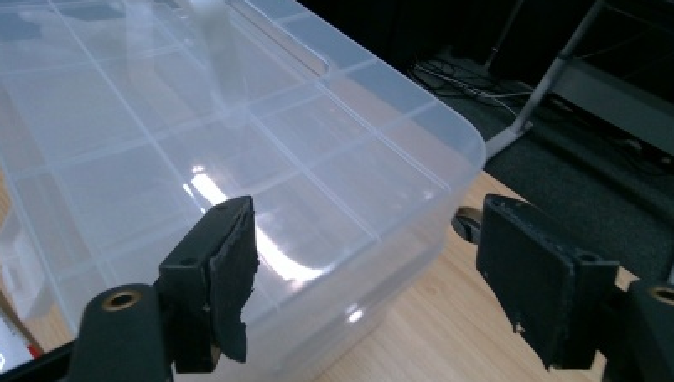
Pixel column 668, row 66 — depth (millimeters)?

1385mm, roughly.

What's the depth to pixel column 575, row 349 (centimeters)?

It's 7.0cm away.

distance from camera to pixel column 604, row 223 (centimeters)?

Estimated at 136.3cm.

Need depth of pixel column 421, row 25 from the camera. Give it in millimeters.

Pixel column 421, row 25 sits about 1670mm away.

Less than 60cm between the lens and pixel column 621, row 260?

nope

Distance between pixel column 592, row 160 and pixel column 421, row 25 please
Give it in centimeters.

About 97.2cm, straight-line.

